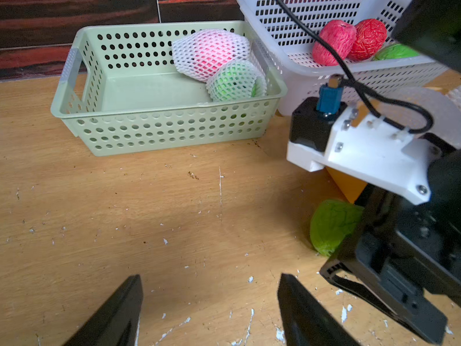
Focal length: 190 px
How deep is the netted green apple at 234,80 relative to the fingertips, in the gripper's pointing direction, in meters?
0.246 m
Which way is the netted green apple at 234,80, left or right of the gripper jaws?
Right
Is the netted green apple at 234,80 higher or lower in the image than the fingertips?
Higher
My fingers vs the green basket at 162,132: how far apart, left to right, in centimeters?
Left by 6.1 cm
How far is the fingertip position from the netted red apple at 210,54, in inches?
12.7 in
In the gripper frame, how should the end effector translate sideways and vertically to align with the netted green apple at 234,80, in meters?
Right by 0.041 m and up by 0.075 m
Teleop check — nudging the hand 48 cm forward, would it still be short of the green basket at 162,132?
No
